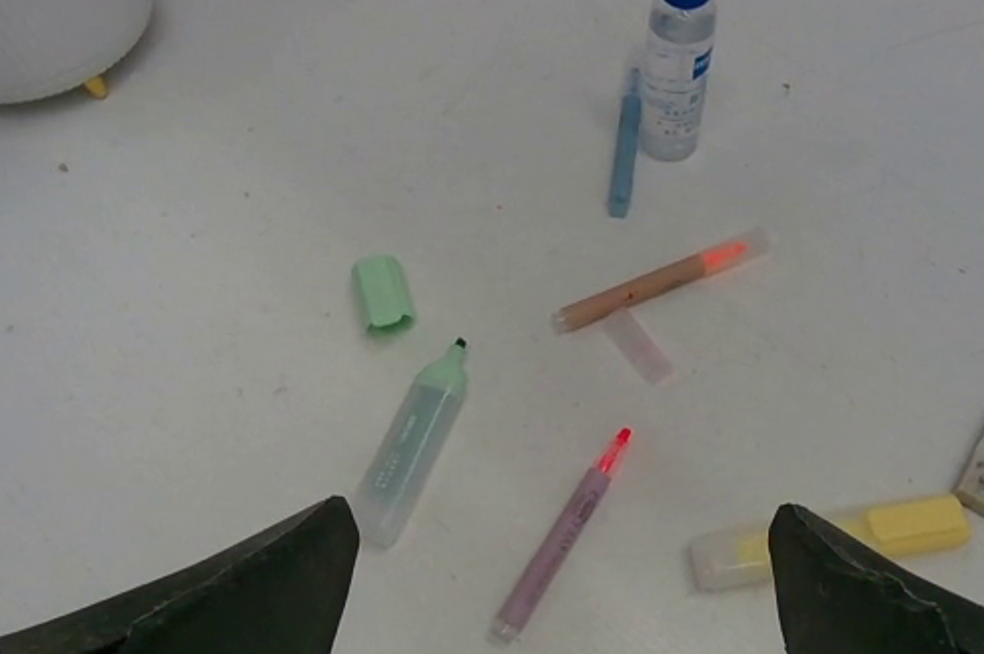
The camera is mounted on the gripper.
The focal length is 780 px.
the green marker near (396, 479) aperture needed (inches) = 1
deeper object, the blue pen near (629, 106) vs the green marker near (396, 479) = blue pen
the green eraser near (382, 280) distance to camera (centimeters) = 38
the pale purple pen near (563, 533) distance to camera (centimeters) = 33
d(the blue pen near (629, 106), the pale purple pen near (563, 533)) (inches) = 10
